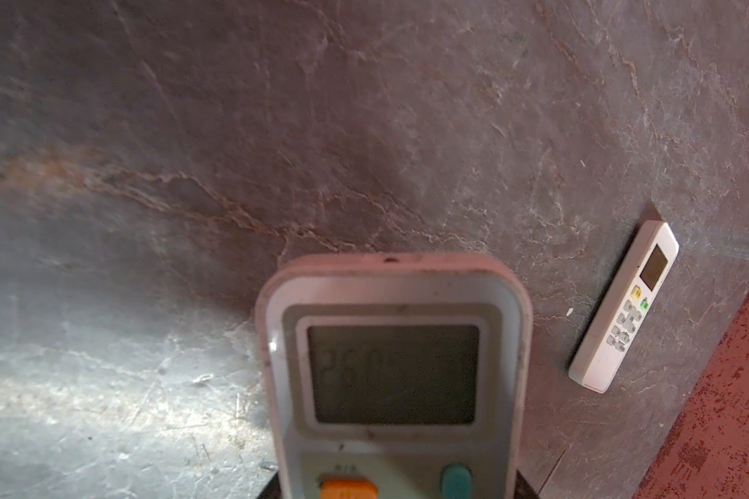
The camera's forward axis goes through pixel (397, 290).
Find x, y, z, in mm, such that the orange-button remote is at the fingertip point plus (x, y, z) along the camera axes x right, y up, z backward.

(-9, 10, 21)

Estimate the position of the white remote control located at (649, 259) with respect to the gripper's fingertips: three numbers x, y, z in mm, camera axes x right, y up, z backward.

(195, 74, -162)

